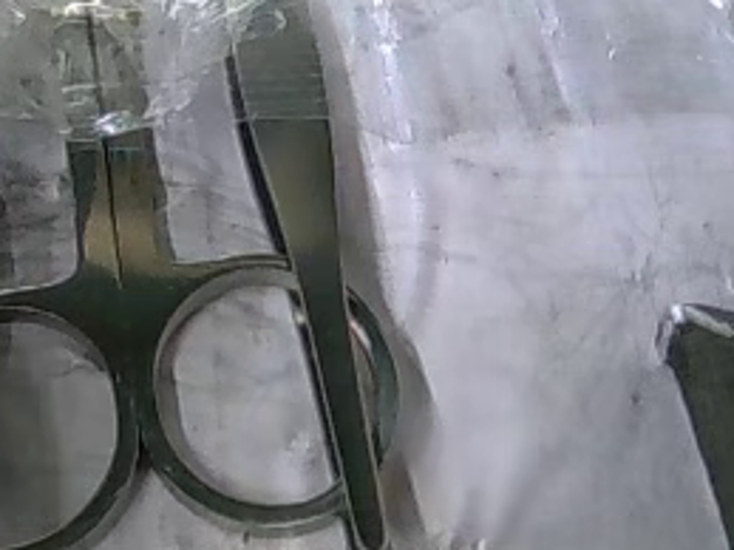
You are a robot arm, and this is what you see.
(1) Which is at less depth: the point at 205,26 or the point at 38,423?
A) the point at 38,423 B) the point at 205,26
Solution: A
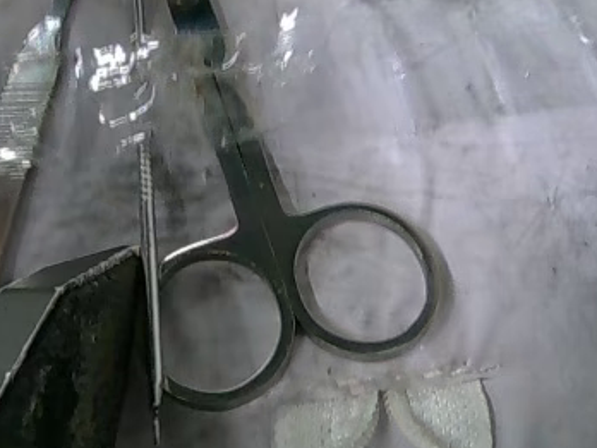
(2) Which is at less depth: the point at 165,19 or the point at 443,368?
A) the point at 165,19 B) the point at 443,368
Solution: B
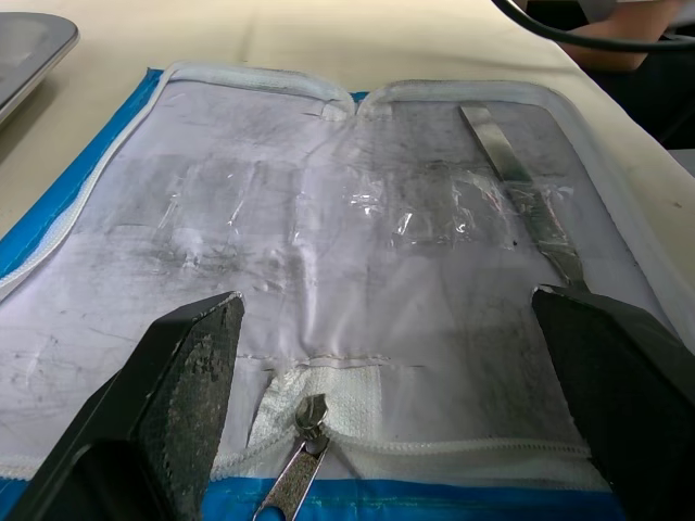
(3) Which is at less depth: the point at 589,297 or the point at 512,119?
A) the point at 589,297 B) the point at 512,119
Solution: A
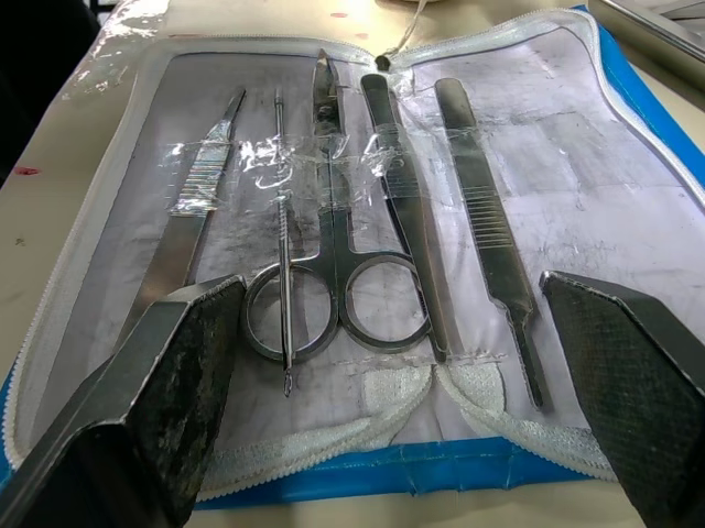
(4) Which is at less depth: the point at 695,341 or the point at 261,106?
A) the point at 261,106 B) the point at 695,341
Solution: B
